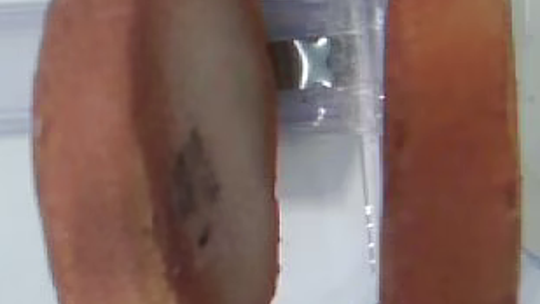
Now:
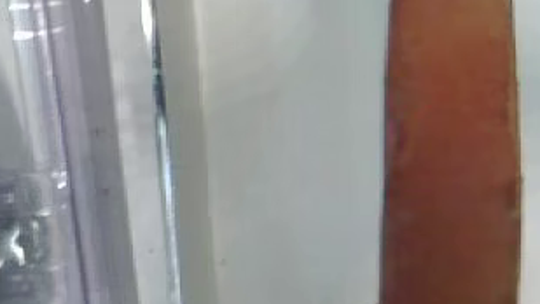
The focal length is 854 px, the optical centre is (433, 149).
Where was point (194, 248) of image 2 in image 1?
hidden
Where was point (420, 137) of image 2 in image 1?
moved
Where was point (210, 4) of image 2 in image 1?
out of view
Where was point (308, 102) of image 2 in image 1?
out of view
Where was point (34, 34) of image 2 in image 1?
out of view
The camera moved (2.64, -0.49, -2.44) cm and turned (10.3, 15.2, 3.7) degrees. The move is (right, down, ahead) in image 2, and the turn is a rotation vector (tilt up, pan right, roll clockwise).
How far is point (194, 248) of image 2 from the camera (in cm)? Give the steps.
Match in image 1: hidden, so can't triangulate
Depth ≈ 24.0 cm
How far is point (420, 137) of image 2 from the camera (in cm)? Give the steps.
Match in image 1: it moved, so can't triangulate
Depth ≈ 9.8 cm
